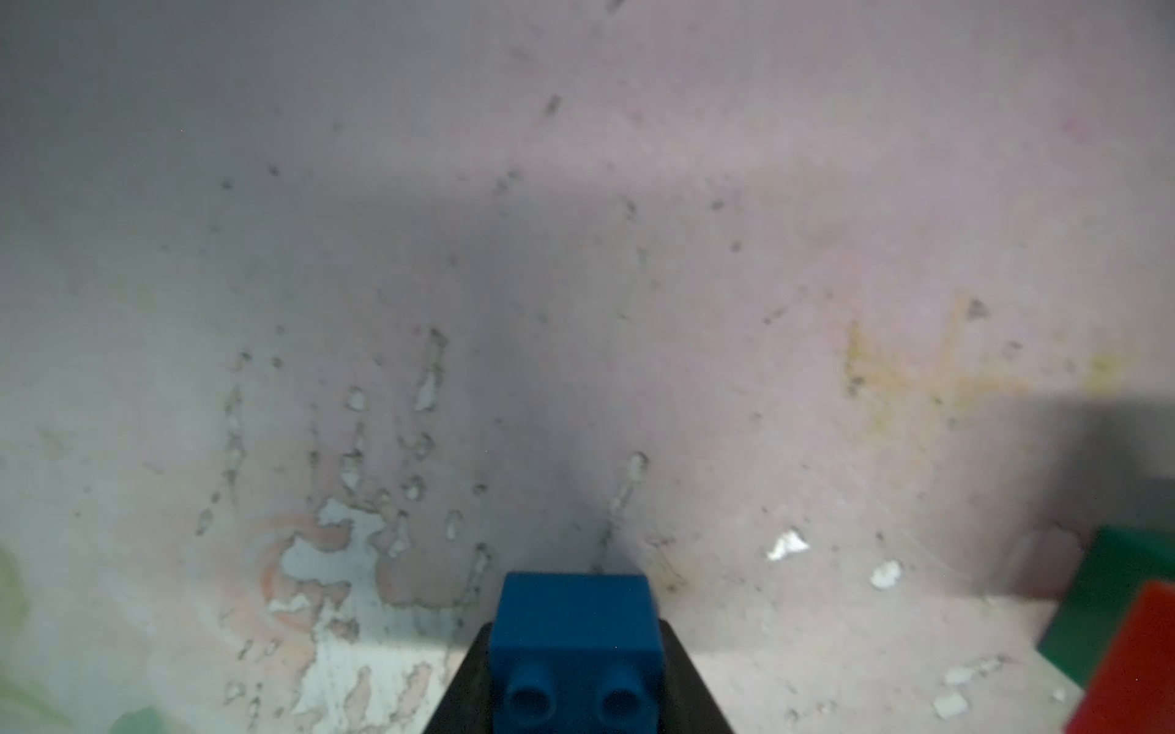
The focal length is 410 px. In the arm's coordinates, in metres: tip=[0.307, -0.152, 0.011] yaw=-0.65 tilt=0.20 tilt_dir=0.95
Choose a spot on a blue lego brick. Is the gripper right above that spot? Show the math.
Blue lego brick: at (576, 634)
Spot straight below the gripper: (575, 625)
Error right in the image ≈ 0.000 m
Error up in the image ≈ 0.013 m (as if seen from straight overhead; perspective puts the point's pixel below the landing spot)
Image right, in the arm's axes = (cos(yaw), sin(yaw)) = (cos(-0.65), sin(-0.65)) = (0.796, -0.605)
Image up, in the arm's axes = (-sin(yaw), cos(yaw)) = (0.605, 0.796)
Move = error right × image right + error up × image up = 0.000 × (0.796, -0.605) + 0.013 × (0.605, 0.796) = (0.008, 0.010) m
Target = tip + move = (0.307, -0.152) + (0.008, 0.010) = (0.315, -0.142) m
Distance to move = √(0.008² + 0.010²) = 0.013 m
Lined up (within 0.02 m)? 0.013 < 0.02, so yes
